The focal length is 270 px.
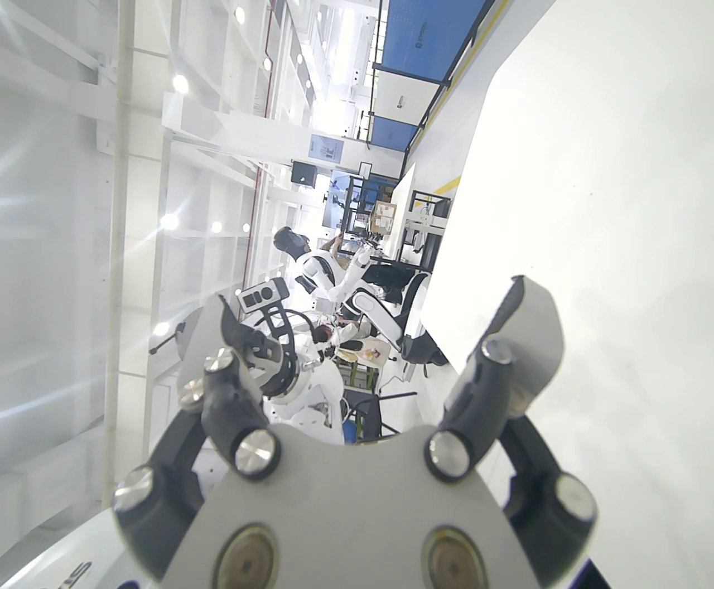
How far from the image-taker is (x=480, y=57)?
2.159 m

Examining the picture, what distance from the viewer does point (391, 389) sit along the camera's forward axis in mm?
3354

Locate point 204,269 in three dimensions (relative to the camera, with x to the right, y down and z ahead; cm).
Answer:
(-372.6, -25.6, 590.9)

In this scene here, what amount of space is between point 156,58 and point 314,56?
12.138 feet

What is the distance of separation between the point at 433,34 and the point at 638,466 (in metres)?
3.377

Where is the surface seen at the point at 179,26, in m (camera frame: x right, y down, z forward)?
(-3.248, -4.491, 4.387)

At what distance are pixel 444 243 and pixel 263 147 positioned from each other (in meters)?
5.338

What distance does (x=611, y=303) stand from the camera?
0.686ft

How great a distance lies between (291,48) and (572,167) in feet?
28.548

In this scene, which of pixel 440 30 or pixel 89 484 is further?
pixel 89 484

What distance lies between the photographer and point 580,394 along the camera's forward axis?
8.45 inches

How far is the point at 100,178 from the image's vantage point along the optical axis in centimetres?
411.3

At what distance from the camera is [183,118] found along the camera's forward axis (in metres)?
4.484

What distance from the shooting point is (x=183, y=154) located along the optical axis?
4.935 metres

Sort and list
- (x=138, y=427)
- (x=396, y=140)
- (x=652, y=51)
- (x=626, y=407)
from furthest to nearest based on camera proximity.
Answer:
(x=138, y=427)
(x=396, y=140)
(x=652, y=51)
(x=626, y=407)

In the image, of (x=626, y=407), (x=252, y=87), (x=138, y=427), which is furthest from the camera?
(x=252, y=87)

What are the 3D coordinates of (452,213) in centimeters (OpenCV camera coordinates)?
(21.4, -15.8, 59.3)

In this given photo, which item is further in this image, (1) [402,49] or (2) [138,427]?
(2) [138,427]

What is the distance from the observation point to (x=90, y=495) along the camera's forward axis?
14.974 feet

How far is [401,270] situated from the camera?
2.536m

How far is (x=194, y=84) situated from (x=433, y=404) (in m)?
6.888

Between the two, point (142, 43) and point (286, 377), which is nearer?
point (286, 377)

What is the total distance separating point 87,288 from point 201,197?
103.46 inches
